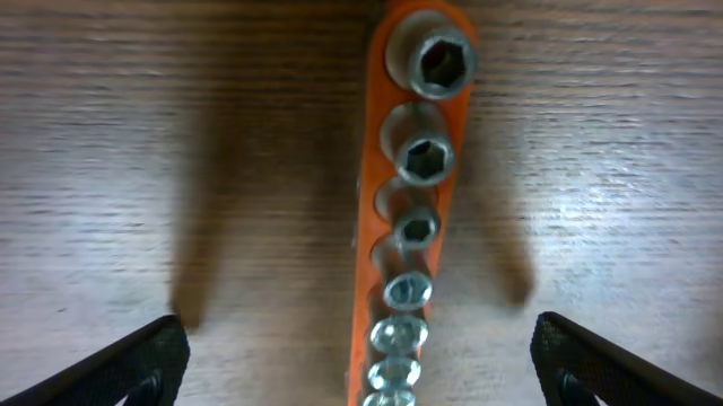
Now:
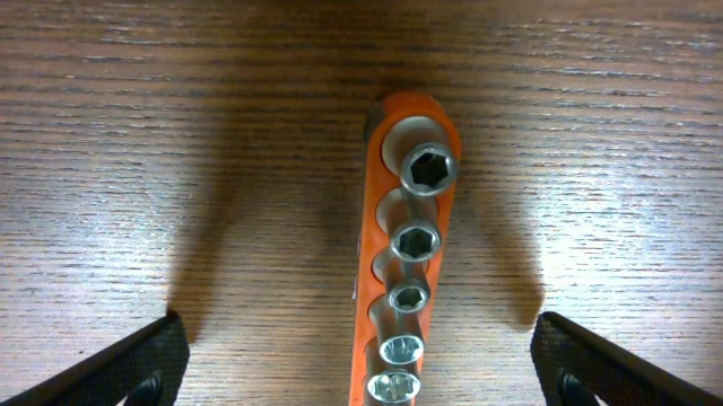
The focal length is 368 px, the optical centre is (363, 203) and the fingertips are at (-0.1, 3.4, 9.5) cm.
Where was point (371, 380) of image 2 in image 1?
[374, 329]
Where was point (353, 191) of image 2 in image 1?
[351, 117]
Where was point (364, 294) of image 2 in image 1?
[365, 238]
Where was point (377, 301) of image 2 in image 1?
[380, 242]
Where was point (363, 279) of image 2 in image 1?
[363, 219]
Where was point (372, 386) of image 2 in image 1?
[375, 336]
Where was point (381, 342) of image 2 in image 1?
[385, 284]
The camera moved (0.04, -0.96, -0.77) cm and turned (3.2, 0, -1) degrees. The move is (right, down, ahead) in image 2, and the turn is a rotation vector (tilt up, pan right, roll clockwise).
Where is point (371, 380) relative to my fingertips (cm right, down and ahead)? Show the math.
Match in image 1: (374, 329)
Lens distortion: small
Corrected for the turn = (374, 329) rotated by (-3.2, 0, 1) degrees = (372, 353)
Shift in y = 353 - 380 = -27 px
Pixels from centre = 353 - 203 = 150 px
Depth = (focal length * move down - pixels from centre * move ahead) / shift = (368 * (-0.96) - 150 * (-0.77)) / (-27) = (-353.28 - (-115.5)) / (-27) = -237.78 / (-27) = 8.8 cm
Right of the camera = (x - centre x) * depth / focal length = (371 - 363) * 8.8 / 368 = 0.2 cm
Down from the camera = (y - centre y) * depth / focal length = (380 - 203) * 8.8 / 368 = 4.2 cm
Offset = (right, down, depth) - fingertips = (0.2, 4.2, 8.8) - (-0.1, 3.4, 9.5) = (0.3, 0.8, -0.7) cm
Would closing now pinch that exact spot? yes
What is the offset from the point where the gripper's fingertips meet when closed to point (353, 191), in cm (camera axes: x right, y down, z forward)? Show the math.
Match in image 1: (351, 117)
Lens distortion: small
Corrected for the turn = (351, 117) rotated by (-3.2, 0, 1) degrees = (352, 138)
Shift in y = 138 - 191 = -53 px
Pixels from centre = 138 - 203 = -65 px
Depth = (focal length * move down - pixels from centre * move ahead) / shift = (368 * (-0.96) - (-65) * (-0.77)) / (-53) = (-353.28 - 50.05) / (-53) = -403.33 / (-53) = 7.6 cm
Right of the camera = (x - centre x) * depth / focal length = (353 - 363) * 7.6 / 368 = -0.2 cm
Down from the camera = (y - centre y) * depth / focal length = (191 - 203) * 7.6 / 368 = -0.2 cm
Offset = (right, down, depth) - fingertips = (-0.2, -0.2, 7.6) - (-0.1, 3.4, 9.5) = (-0.1, -3.6, -1.9) cm
Would closing now pinch that exact spot? no
